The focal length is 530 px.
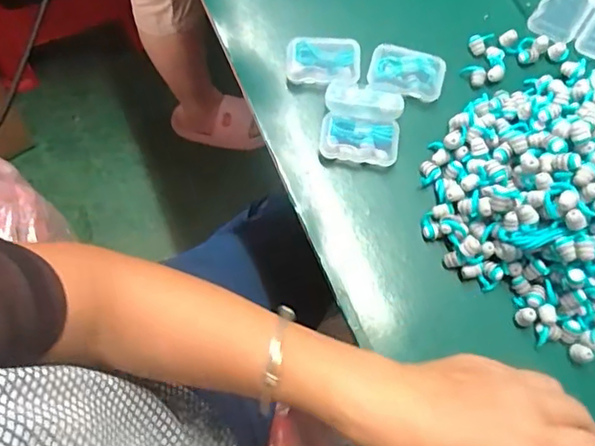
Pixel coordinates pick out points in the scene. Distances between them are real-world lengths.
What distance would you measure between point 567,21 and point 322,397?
1.143 ft

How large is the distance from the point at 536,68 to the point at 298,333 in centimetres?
27.9

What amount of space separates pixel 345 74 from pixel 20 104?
3.457 ft

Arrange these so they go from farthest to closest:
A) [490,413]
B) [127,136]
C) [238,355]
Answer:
[127,136] → [238,355] → [490,413]

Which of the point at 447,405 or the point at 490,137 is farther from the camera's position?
the point at 490,137

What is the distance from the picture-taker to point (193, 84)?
103.5 cm

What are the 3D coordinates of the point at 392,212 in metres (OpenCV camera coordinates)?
(0.067, -0.007, 0.373)

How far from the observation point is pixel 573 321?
1.128 ft

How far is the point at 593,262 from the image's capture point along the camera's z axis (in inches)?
12.81

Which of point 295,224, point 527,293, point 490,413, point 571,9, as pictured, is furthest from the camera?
point 295,224

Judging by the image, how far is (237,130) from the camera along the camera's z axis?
1135 mm

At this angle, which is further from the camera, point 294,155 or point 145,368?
point 294,155

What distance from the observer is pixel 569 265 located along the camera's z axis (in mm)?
328

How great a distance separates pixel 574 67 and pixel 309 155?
211 mm

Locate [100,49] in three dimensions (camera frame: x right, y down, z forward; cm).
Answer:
(-44.7, -39.3, 118.5)

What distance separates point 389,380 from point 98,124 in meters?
1.057

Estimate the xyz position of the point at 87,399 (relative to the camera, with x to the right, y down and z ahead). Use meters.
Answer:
(-0.123, 0.104, 0.310)

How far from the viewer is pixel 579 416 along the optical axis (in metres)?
0.292

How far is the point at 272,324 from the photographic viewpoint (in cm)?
31.5

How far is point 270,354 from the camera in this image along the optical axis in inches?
11.84

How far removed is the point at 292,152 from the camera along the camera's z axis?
385 mm

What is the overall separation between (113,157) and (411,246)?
3.132 feet

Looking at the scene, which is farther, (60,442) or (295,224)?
(295,224)
